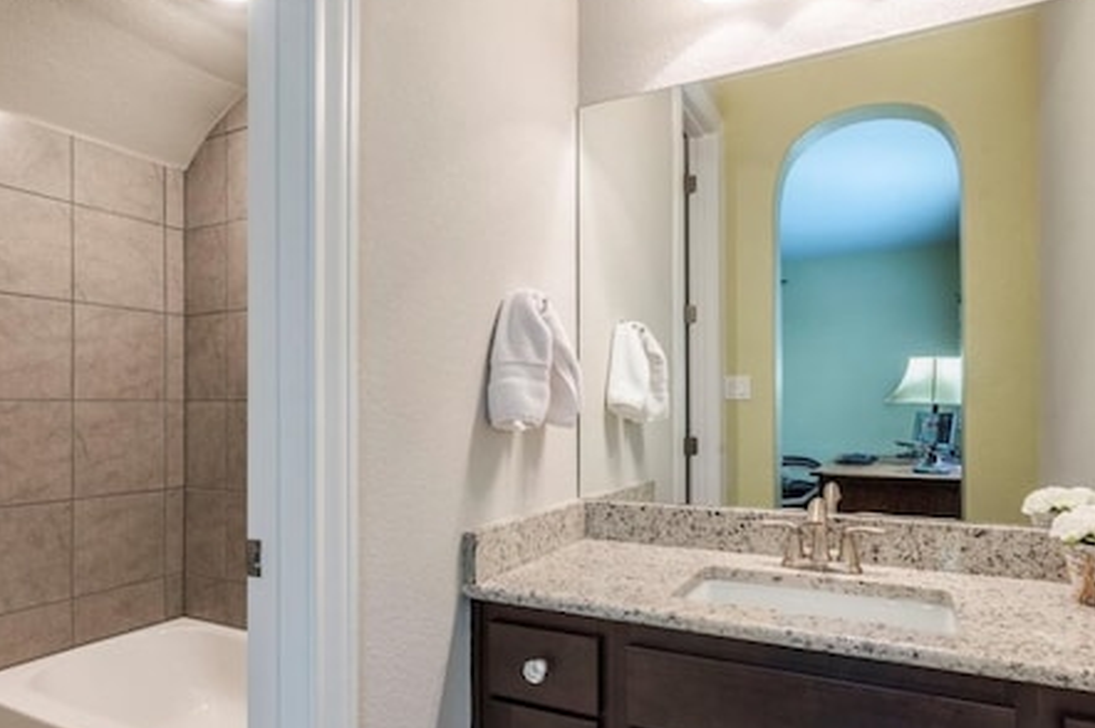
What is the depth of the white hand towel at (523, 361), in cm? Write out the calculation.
Edges: (523, 289), (515, 432)
Real size ≈ 27.7 cm
Apparent size = √((523 − 515)² + (432 − 289)²) = 143 px
Focal length ≈ 750 px
Depth = focal length × real size / apparent size = 750 × 27.7 / 143 = 145.3 cm
